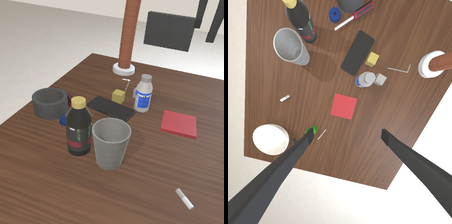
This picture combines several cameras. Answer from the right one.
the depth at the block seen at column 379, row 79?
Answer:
12.6 in.
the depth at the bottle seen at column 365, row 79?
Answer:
9.7 in.
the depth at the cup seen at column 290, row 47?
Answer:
11.5 in.
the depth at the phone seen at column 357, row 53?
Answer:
12.6 in.
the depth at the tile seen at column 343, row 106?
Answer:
14.5 in.
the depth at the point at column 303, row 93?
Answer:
14.4 in.
